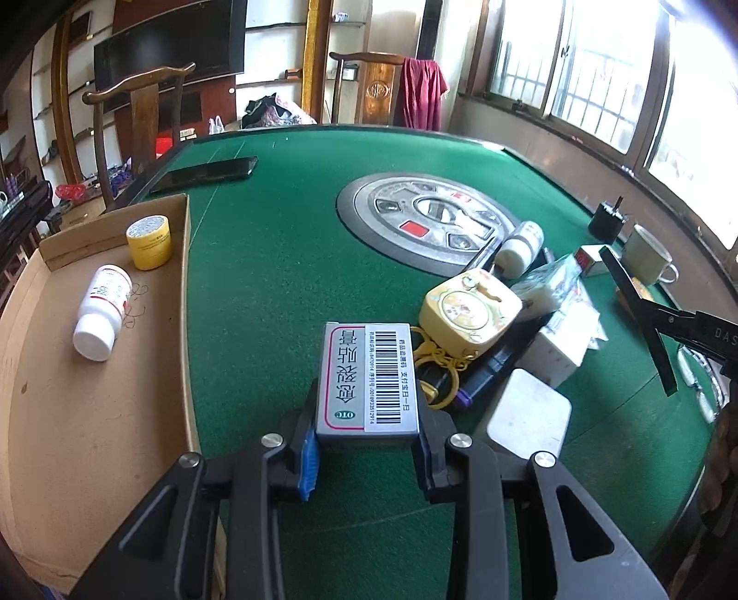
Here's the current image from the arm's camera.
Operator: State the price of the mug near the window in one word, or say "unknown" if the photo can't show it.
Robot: Unknown
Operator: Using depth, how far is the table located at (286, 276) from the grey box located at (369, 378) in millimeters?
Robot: Around 137 millimetres
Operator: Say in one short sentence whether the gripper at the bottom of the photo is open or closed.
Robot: The gripper is partly open, with its jaws on either side of a small box.
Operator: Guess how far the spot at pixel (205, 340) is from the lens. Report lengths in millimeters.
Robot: Around 160 millimetres
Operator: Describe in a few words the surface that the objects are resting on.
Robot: A green felt-like tabletop
